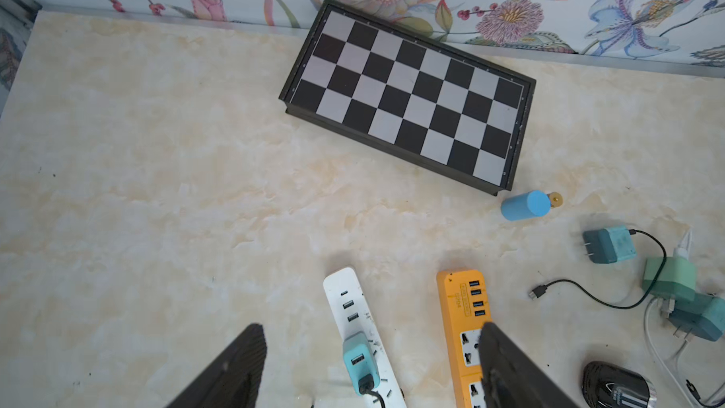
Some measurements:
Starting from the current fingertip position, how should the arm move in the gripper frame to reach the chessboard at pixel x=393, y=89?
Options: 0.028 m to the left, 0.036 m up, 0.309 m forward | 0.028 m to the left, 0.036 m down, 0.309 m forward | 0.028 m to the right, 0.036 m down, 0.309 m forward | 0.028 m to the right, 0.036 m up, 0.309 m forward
0.028 m to the right, 0.036 m up, 0.309 m forward
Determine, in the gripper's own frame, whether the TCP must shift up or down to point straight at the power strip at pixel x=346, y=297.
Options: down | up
down
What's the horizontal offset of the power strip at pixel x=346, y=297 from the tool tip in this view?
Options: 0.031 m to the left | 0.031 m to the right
0.031 m to the left
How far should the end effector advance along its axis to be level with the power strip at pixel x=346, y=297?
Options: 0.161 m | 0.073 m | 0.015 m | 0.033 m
0.161 m
